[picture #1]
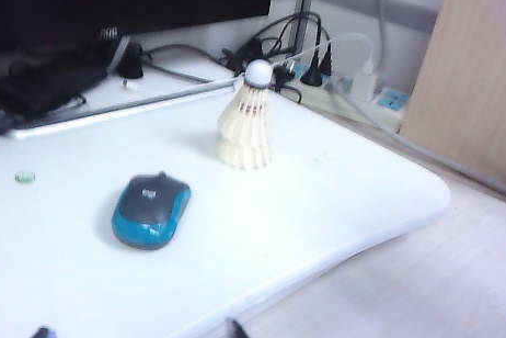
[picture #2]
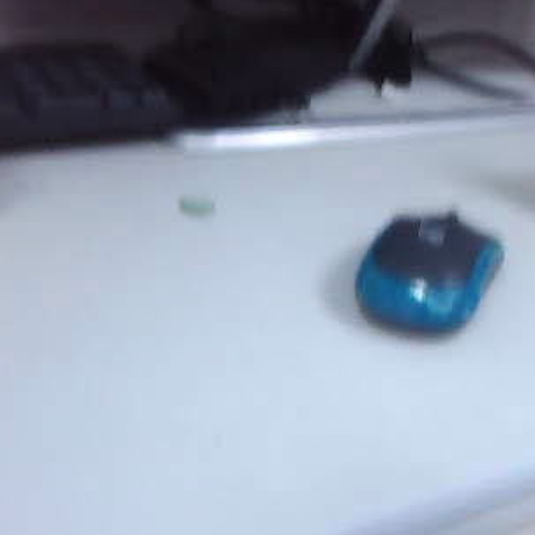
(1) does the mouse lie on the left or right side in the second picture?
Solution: Right
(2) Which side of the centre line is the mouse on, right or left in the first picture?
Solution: Left
